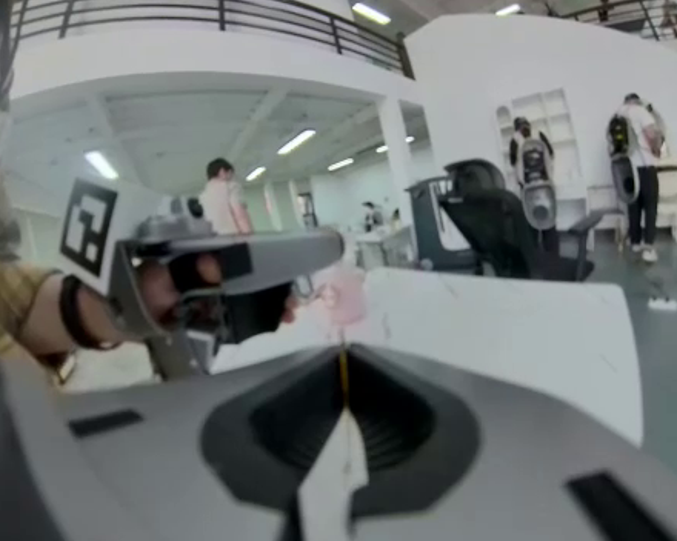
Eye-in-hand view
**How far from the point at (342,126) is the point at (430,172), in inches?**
102.1 in.

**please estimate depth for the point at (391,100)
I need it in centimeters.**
258.9 cm.

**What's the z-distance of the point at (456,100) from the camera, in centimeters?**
252.3 cm.

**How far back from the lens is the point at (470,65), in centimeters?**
214.2 cm.

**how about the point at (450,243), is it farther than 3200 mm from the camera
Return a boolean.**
False

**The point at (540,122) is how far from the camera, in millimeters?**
1840 mm.

